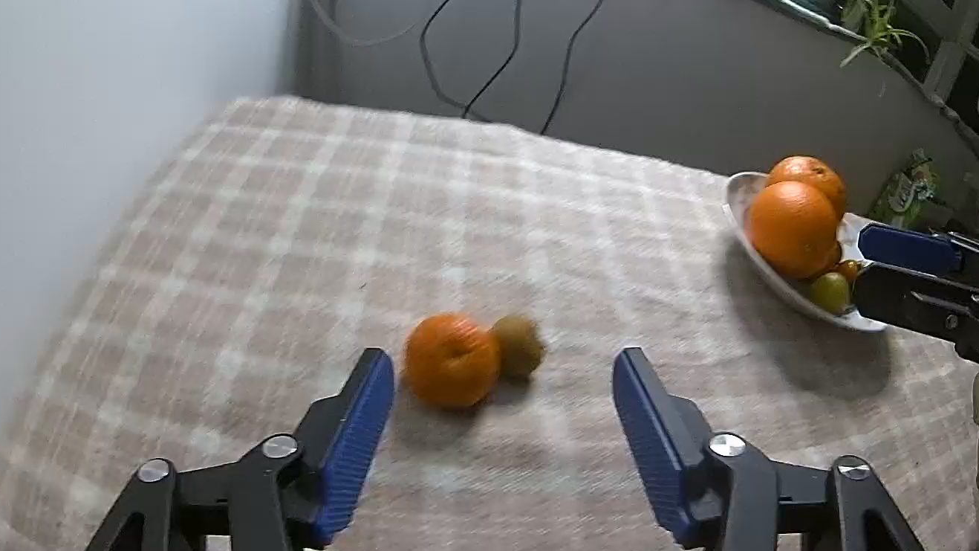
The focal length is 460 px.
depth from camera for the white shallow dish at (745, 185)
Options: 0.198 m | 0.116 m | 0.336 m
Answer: 0.336 m
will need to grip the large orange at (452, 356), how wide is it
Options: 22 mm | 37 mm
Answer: 37 mm
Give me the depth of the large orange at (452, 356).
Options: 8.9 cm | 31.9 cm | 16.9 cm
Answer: 16.9 cm
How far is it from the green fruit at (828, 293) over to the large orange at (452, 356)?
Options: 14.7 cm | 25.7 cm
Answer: 25.7 cm
